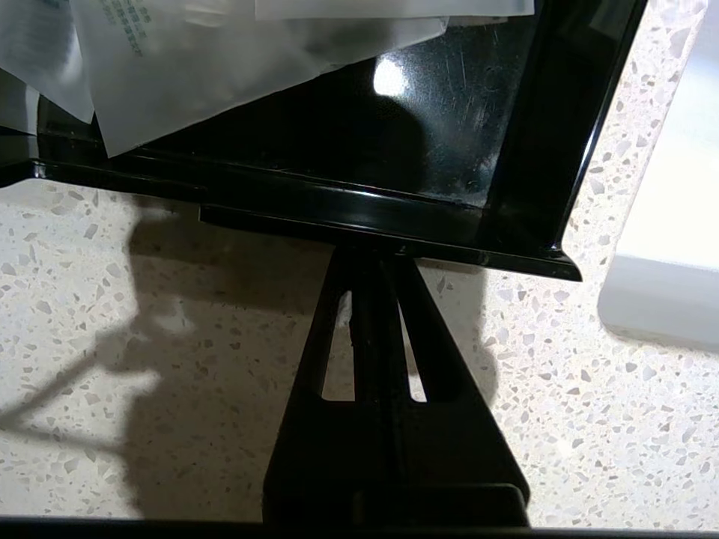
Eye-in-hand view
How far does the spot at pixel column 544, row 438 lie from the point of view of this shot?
Approx. 18.8 cm.
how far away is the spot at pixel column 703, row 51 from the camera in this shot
Approx. 15.0 cm.
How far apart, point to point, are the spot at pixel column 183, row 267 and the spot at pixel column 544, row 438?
Approx. 14.6 cm.
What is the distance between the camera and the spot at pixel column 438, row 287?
Approx. 16.5 cm.
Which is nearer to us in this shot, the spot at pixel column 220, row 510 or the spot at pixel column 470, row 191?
The spot at pixel column 470, row 191.
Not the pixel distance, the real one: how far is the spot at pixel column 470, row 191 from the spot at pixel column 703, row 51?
Approx. 7.8 cm.
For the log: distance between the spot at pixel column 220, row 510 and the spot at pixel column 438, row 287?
Approx. 12.0 cm.
